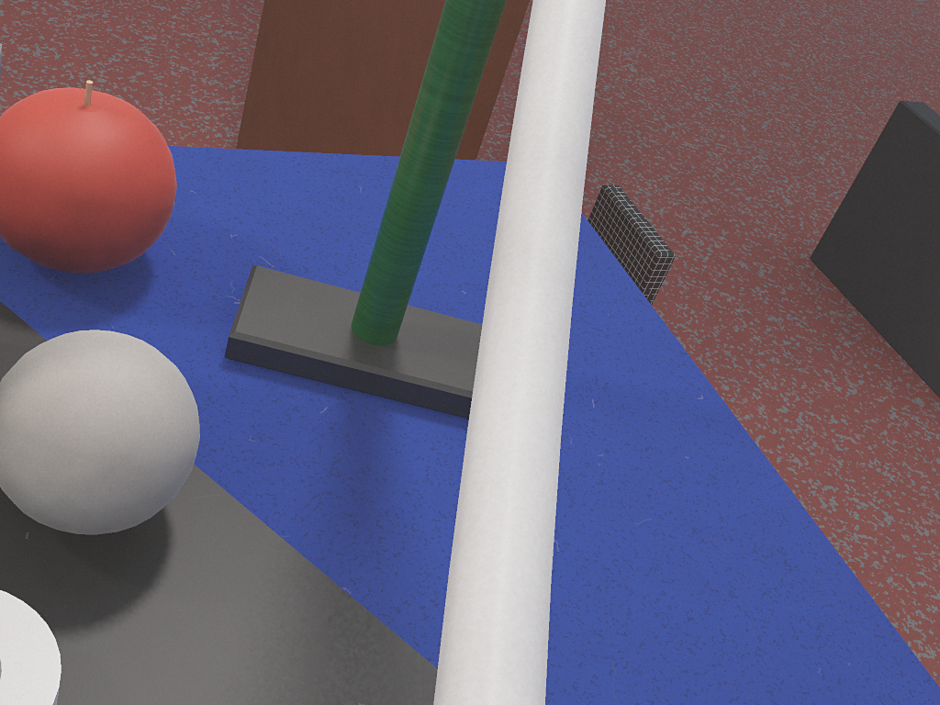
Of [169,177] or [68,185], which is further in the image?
[169,177]

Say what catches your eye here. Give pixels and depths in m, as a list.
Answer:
- ball (95, 432): 0.350 m

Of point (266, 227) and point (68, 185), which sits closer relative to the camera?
point (68, 185)

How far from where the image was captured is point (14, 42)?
93.25 inches

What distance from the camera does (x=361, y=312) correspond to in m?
0.484

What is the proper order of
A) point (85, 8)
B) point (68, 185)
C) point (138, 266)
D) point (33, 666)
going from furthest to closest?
1. point (85, 8)
2. point (138, 266)
3. point (68, 185)
4. point (33, 666)

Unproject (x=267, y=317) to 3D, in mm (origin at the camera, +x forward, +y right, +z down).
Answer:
(483, -84, -15)

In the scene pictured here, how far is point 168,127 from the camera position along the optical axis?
2.292 m

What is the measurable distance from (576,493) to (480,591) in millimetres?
348

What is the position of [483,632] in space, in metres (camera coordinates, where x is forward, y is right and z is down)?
(0.130, 0.001, 0.031)

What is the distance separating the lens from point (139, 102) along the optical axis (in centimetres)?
233.2

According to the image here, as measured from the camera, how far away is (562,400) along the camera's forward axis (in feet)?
0.511

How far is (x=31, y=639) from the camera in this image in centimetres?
33.3

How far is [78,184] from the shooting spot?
0.446m

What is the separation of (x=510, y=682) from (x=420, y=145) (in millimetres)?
327

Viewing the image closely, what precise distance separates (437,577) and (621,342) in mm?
194

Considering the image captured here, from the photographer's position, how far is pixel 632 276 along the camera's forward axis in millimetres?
1877

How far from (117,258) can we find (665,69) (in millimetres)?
3004
